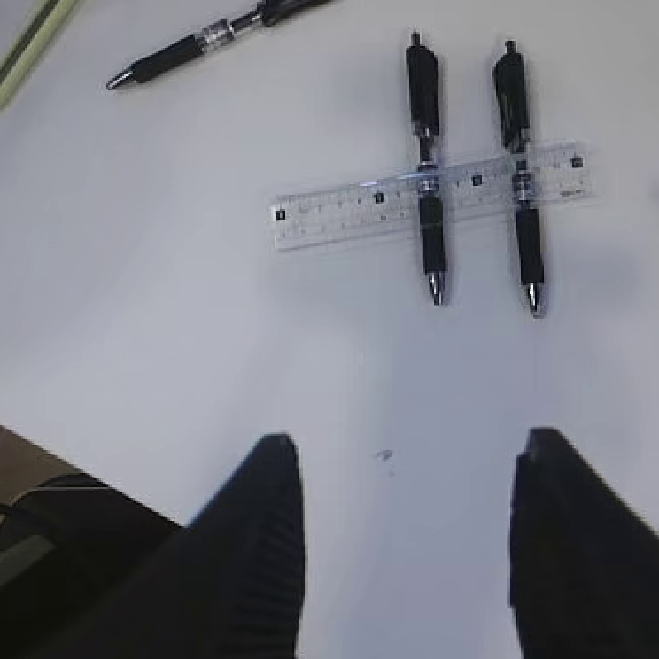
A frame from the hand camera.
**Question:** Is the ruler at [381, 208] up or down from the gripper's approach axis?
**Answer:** down

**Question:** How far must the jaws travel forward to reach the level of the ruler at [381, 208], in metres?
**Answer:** roughly 0.314 metres

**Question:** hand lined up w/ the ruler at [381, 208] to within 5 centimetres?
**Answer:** no

